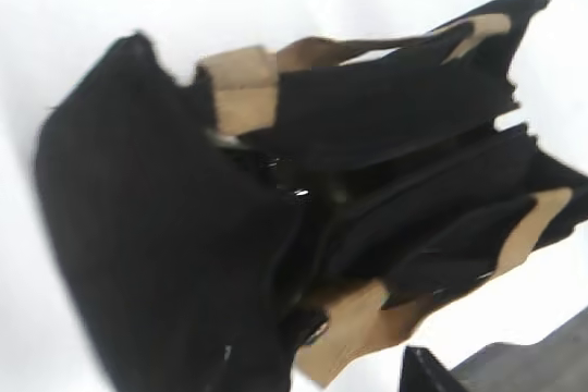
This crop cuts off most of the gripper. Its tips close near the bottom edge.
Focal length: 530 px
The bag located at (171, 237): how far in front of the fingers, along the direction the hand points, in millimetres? ~104 millimetres
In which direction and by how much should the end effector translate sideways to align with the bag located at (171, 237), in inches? Left: 2.4 inches
